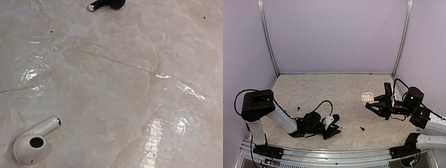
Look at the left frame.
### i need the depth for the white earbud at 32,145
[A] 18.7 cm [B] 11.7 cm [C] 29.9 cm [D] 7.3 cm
[B] 11.7 cm

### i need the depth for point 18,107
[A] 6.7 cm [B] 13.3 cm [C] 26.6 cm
[B] 13.3 cm

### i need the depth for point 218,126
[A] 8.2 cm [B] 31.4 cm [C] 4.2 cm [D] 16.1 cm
[D] 16.1 cm

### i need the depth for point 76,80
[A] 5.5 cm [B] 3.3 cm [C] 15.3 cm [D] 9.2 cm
[C] 15.3 cm

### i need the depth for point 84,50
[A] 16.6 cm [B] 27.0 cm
[A] 16.6 cm

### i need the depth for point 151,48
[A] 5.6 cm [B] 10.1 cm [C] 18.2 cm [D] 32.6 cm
[C] 18.2 cm

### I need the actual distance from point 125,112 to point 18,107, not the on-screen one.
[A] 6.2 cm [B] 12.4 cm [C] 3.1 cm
[A] 6.2 cm

